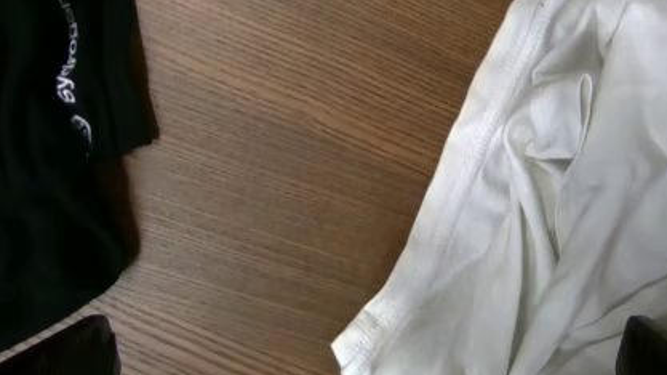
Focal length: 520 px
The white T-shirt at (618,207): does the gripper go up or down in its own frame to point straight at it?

down

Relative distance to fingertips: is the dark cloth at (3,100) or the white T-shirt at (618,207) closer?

the white T-shirt

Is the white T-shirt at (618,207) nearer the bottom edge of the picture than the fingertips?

no

